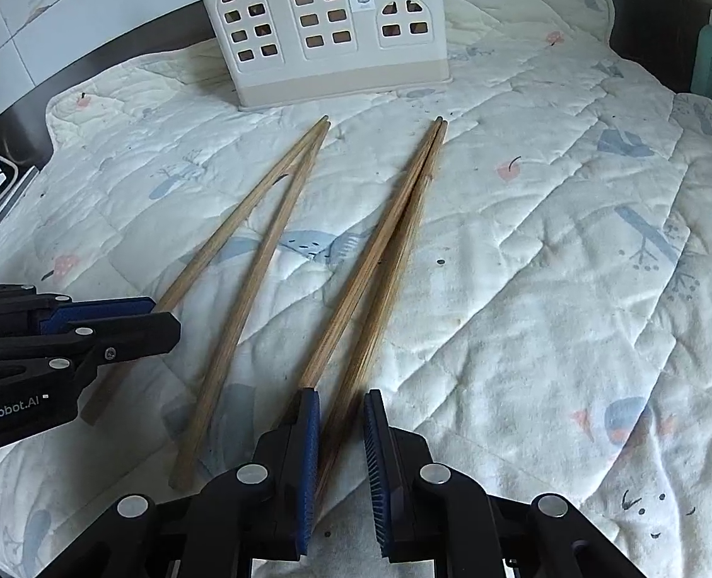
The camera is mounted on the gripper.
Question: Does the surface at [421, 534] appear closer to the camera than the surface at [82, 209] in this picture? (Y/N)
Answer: Y

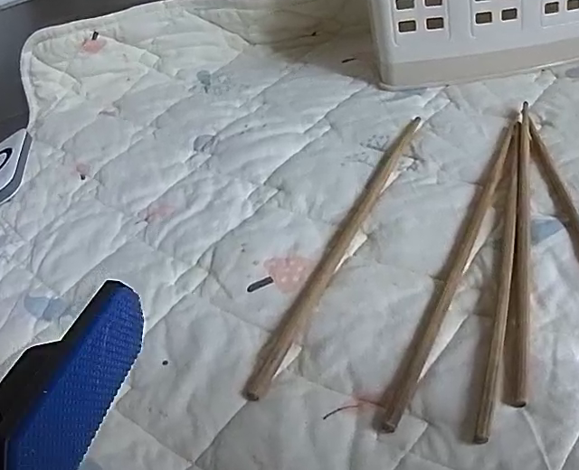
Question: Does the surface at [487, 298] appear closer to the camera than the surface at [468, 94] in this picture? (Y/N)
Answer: Y

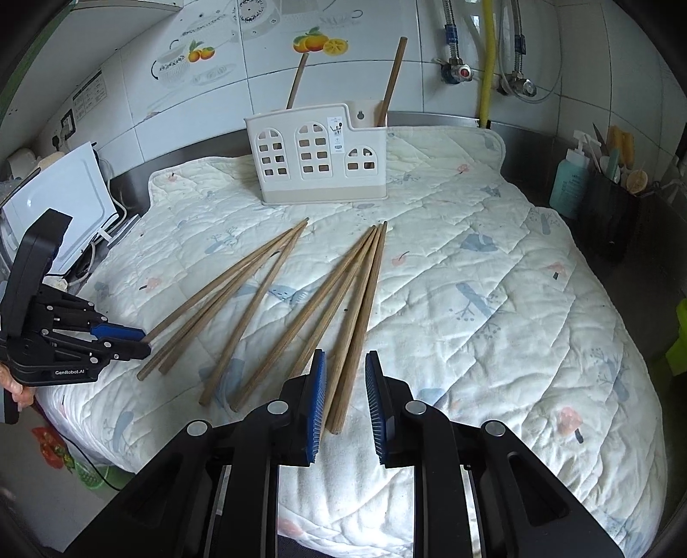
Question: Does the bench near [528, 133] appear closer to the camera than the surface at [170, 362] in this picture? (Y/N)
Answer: N

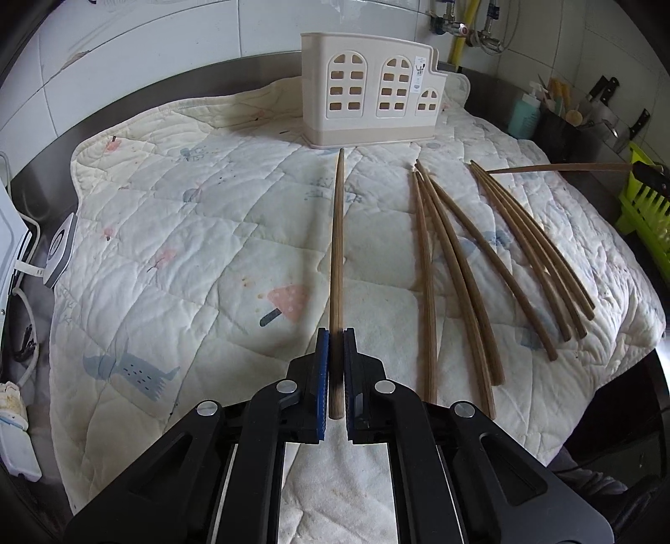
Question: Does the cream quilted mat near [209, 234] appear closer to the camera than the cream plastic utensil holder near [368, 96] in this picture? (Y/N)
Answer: Y

